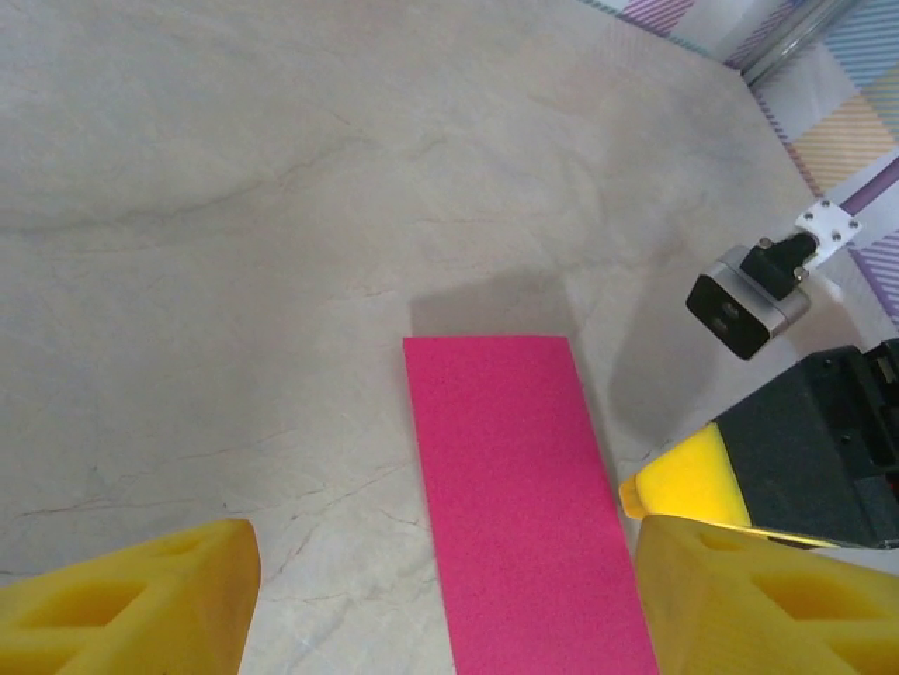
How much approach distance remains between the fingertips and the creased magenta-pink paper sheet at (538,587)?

Around 9.7 centimetres

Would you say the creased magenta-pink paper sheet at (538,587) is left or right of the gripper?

Right

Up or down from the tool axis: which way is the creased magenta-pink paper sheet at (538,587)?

Down

